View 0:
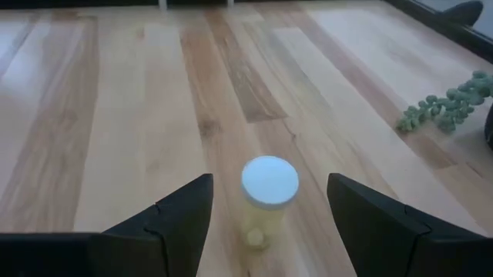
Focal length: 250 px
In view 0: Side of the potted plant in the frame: right.
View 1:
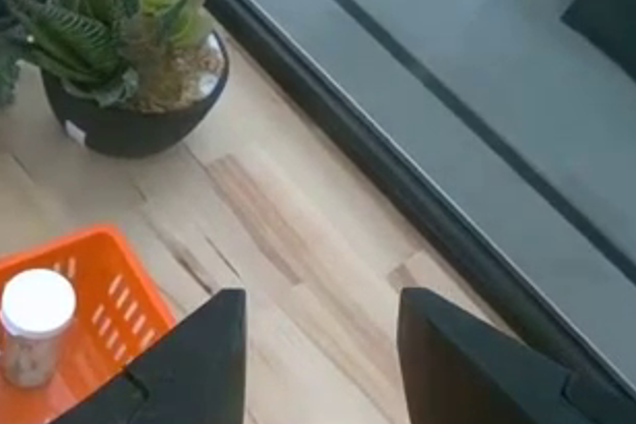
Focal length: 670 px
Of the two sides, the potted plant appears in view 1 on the left.
